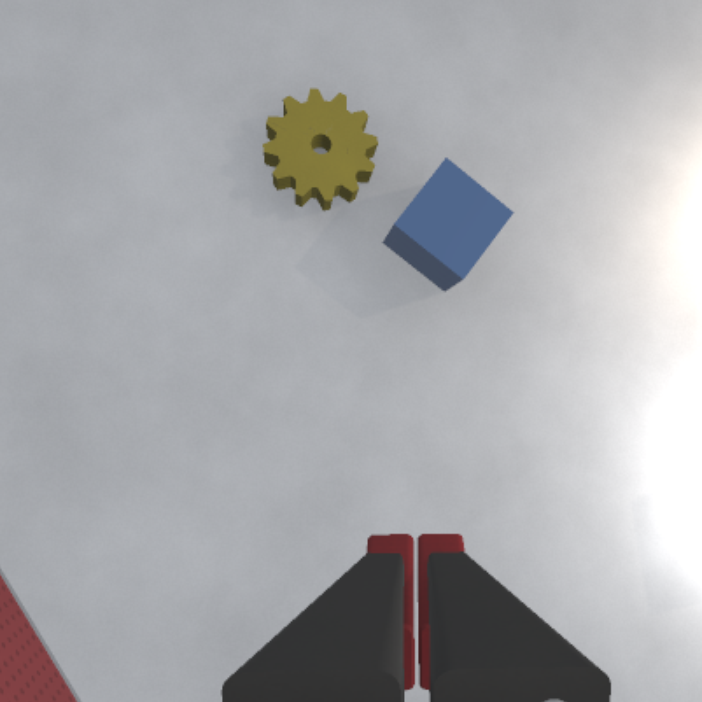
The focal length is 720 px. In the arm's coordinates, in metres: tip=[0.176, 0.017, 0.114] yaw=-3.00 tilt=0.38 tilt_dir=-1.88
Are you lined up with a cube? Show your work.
Cube: pixel (447, 226)
Where the gripper would land: (358, 486)
Gap right in the image ≈ 0.028 m
Gap up in the image ≈ 0.092 m
Image right, in the arm's axes = (cos(yaw), sin(yaw)) = (cos(-3.00), sin(-3.00)) = (-0.990, -0.141)
Image up, in the arm's axes = (-sin(yaw), cos(yaw)) = (0.141, -0.990)
Move = gap right · image right + gap up · image up = 0.028 · (-0.990, -0.141) + 0.092 · (0.141, -0.990) = (-0.015, -0.095) m
Target = tip + move = (0.176, 0.017) + (-0.015, -0.095) = (0.161, -0.078) m
Length of the move = √((-0.015)² + (-0.095)²) = 0.096 m
Lined up (within 0.02 m)? 0.096 ≥ 0.02, so no
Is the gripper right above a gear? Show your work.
Gear: pixel (326, 135)
Where the gripper would land: (358, 486)
Gap right in the image ≈ -0.012 m
Gap up in the image ≈ 0.128 m
Image right, in the arm's axes = (cos(yaw), sin(yaw)) = (cos(-3.00), sin(-3.00)) = (-0.990, -0.141)
Image up, in the arm's axes = (-sin(yaw), cos(yaw)) = (0.141, -0.990)
Move = gap right · image right + gap up · image up = -0.012 · (-0.990, -0.141) + 0.128 · (0.141, -0.990) = (0.030, -0.125) m
Target = tip + move = (0.176, 0.017) + (0.030, -0.125) = (0.206, -0.108) m
Length of the move = √(0.030² + (-0.125)²) = 0.129 m
Lined up (within 0.02 m)? 0.129 ≥ 0.02, so no
